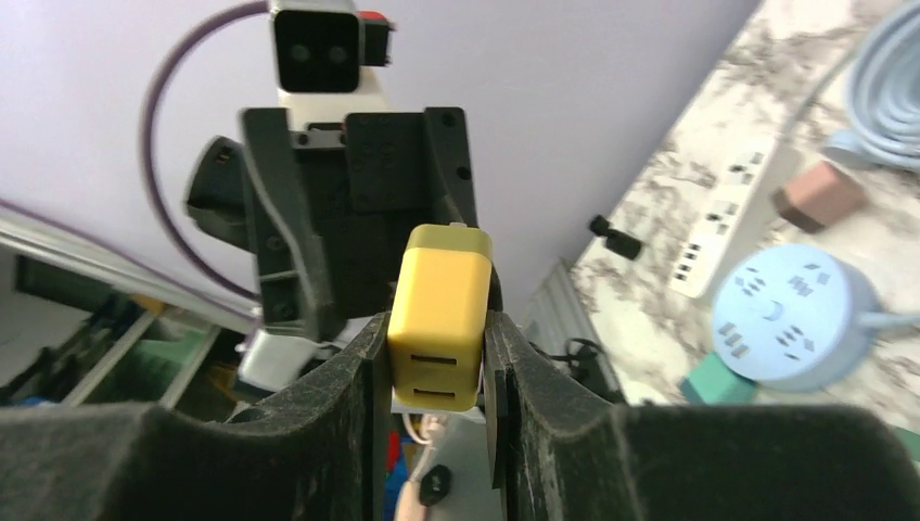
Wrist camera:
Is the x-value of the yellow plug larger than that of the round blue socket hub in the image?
No
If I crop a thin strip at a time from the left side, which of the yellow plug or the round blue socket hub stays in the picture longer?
The round blue socket hub
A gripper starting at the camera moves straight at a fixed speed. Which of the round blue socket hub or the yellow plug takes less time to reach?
The yellow plug
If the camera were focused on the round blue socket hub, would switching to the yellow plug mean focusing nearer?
Yes
